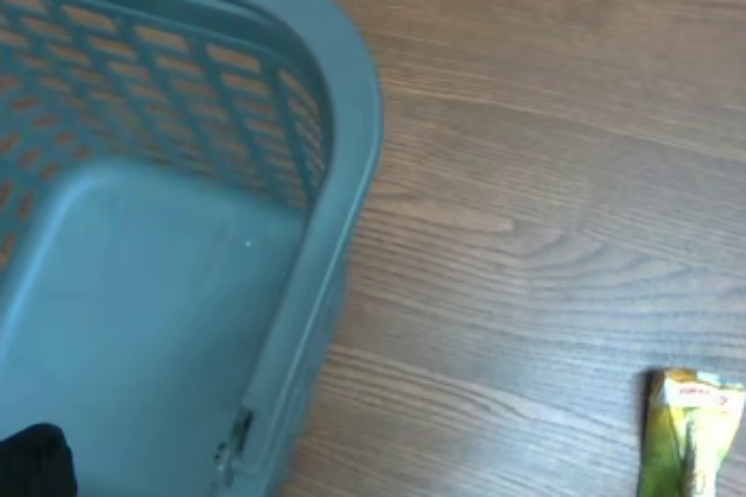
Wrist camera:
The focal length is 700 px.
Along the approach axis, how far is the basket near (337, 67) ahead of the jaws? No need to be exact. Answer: 0.18 m
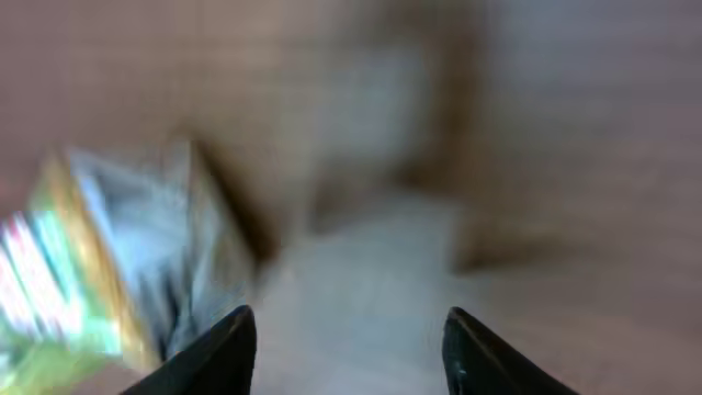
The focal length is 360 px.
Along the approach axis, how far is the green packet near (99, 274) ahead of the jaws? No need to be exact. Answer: 0.04 m
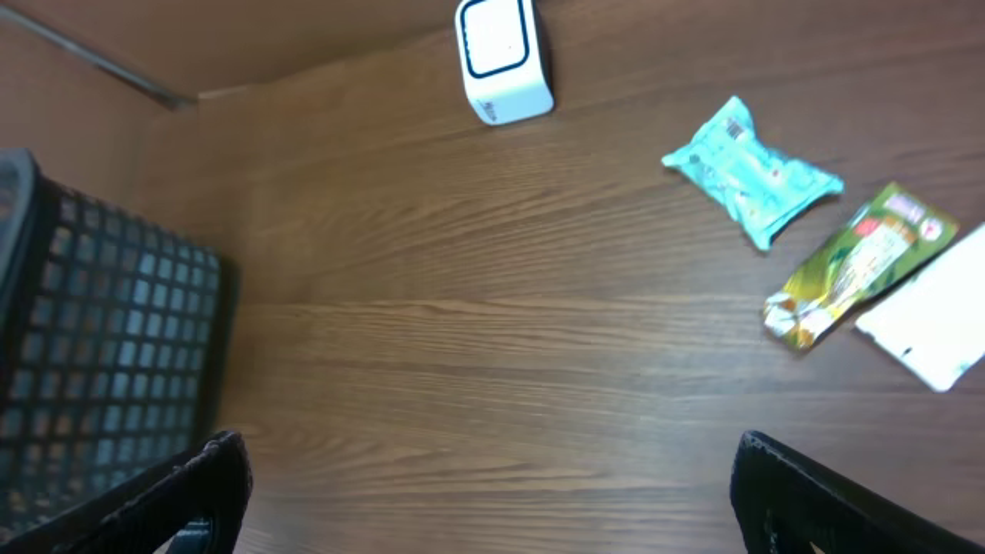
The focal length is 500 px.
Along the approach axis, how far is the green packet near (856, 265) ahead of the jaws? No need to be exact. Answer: 0.26 m
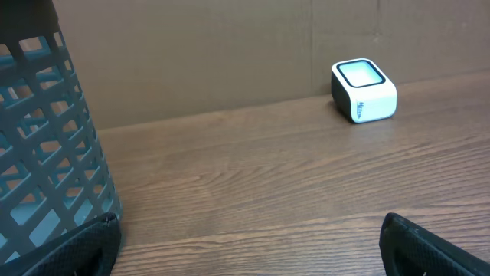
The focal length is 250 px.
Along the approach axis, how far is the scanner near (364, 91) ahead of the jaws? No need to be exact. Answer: 0.38 m
